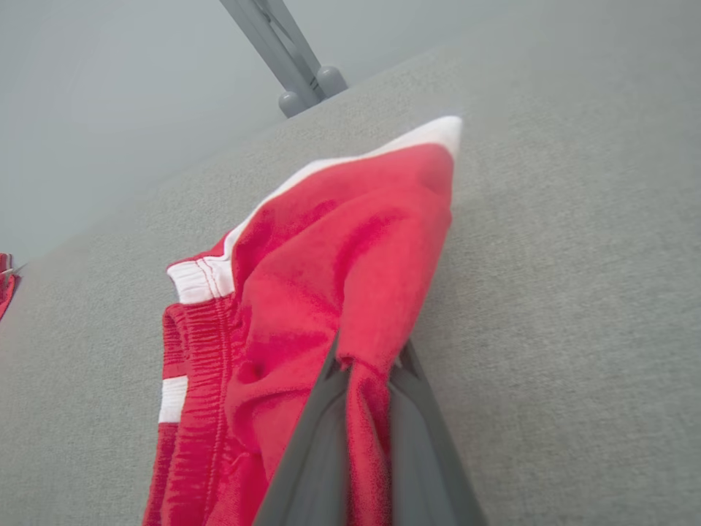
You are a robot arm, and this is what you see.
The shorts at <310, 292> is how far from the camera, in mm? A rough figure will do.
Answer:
115 millimetres or so.
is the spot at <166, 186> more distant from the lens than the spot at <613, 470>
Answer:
yes
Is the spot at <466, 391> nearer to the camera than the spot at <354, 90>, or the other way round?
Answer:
The spot at <466, 391> is closest.
